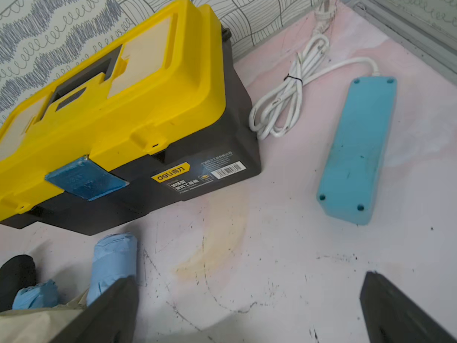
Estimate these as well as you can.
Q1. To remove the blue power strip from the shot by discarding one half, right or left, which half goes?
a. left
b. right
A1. b.

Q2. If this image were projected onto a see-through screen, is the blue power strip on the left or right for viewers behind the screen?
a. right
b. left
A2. b.

